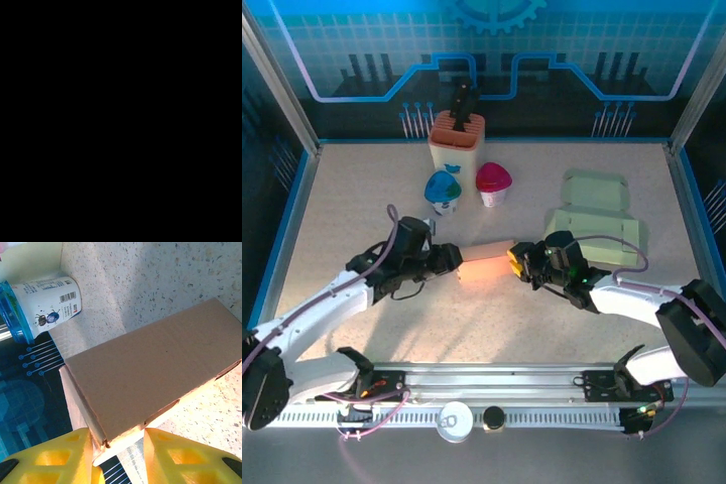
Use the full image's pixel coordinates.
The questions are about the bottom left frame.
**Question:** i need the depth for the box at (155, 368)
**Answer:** It's 9.0 centimetres away.

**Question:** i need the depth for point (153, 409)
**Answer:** It's 8.1 centimetres away.

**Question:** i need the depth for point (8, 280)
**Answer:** It's 29.5 centimetres away.

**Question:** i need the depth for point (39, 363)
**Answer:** It's 75.6 centimetres away.

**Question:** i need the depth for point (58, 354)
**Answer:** It's 78.8 centimetres away.

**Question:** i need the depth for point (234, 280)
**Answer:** It's 10.9 centimetres away.

